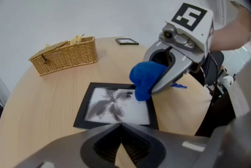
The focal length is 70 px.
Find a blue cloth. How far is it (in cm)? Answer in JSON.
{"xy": [146, 78], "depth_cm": 11.3}
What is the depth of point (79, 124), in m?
0.116
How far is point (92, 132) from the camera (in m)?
0.070
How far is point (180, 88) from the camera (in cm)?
18.6
